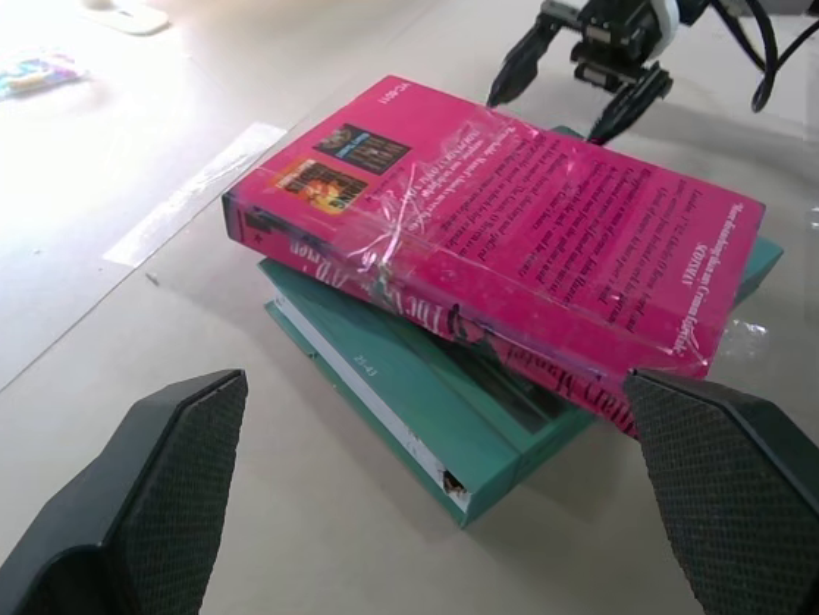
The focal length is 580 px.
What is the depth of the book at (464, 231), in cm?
27.4
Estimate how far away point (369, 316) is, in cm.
27.0
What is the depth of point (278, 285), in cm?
28.6
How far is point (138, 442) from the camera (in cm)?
7.1
